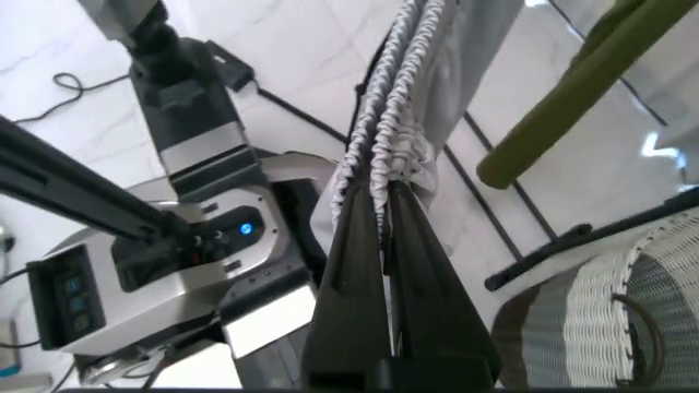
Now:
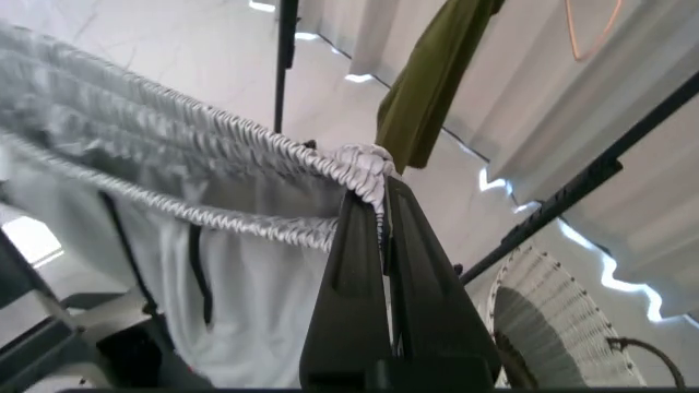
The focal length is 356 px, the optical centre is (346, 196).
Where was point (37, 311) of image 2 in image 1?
[236, 138]
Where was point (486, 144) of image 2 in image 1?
[671, 103]
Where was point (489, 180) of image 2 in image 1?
[658, 147]
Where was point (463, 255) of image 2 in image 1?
[597, 218]
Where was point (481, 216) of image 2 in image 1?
[632, 183]
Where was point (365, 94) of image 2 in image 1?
[534, 20]
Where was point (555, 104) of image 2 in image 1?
out of view
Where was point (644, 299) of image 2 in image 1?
out of view
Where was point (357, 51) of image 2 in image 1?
out of view
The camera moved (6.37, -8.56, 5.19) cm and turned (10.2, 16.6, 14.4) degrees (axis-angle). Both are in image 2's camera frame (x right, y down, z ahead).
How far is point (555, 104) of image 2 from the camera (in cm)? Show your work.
Same point in image 1: out of view, so can't triangulate
Depth by eye ≈ 121.2 cm
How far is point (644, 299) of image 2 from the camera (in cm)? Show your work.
Same point in image 1: out of view, so can't triangulate
Depth by eye ≈ 133.3 cm
